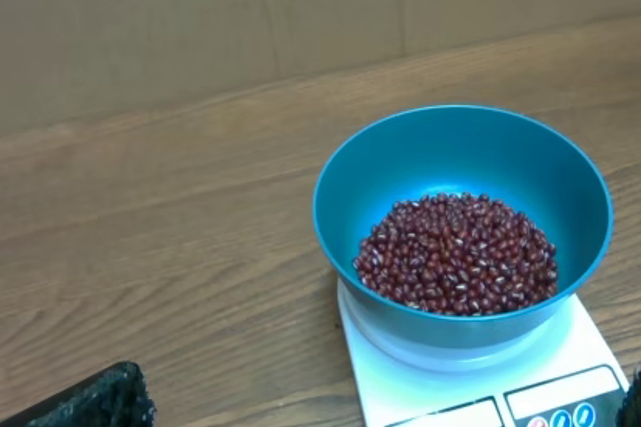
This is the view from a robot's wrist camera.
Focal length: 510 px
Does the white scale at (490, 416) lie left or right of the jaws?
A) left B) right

B

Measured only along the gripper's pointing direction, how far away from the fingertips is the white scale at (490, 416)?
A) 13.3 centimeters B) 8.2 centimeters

A

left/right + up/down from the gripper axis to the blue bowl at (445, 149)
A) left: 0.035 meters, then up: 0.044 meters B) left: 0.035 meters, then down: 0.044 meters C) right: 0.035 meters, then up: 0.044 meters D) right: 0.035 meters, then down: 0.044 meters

D

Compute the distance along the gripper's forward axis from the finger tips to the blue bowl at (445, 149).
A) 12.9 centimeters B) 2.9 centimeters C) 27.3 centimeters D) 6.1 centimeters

C

